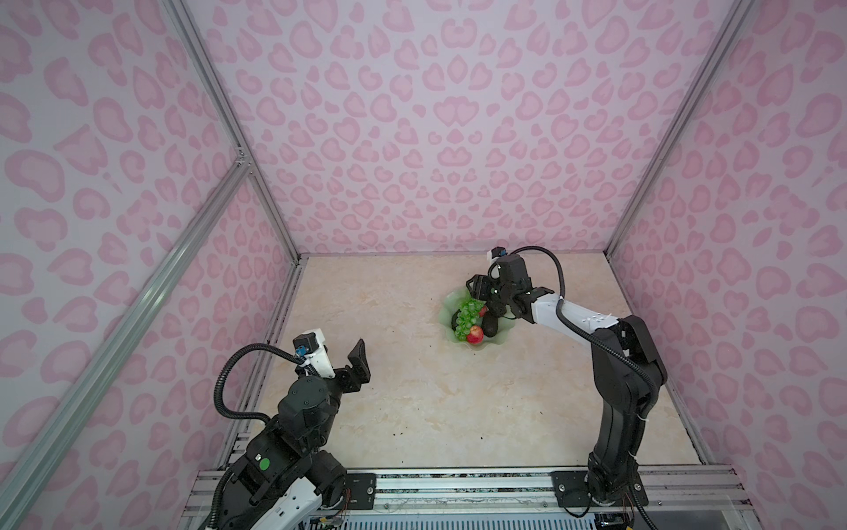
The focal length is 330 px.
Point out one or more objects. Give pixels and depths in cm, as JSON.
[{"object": "red apple", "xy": [476, 335], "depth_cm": 96.1}, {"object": "dark avocado", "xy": [489, 325], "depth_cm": 96.8}]
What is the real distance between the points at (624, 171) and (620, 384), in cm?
77.0
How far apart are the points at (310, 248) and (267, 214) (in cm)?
20.5
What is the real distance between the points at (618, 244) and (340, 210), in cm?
99.9
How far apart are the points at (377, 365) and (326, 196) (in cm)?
56.7
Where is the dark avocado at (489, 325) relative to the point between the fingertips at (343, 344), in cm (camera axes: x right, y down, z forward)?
35.3, -0.6, 27.2
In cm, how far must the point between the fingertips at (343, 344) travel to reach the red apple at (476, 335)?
41.0
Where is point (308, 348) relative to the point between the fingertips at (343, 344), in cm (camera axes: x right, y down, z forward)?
-2.1, -2.0, -13.9
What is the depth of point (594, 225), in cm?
117.8
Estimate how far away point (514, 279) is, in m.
0.76
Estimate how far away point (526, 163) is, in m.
1.00
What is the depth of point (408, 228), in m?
1.18
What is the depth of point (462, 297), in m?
1.02
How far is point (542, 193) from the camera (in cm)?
107.8
